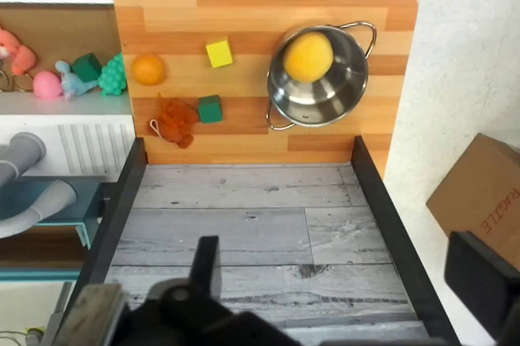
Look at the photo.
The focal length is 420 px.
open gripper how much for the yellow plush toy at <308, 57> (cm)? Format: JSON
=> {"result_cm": 6.8}
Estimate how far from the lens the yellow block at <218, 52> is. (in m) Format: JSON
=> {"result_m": 0.545}
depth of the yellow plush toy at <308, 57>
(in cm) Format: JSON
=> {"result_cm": 54.3}
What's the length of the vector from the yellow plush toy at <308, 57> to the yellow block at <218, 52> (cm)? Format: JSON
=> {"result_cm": 11.7}
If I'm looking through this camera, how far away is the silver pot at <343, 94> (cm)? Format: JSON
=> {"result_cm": 58.8}
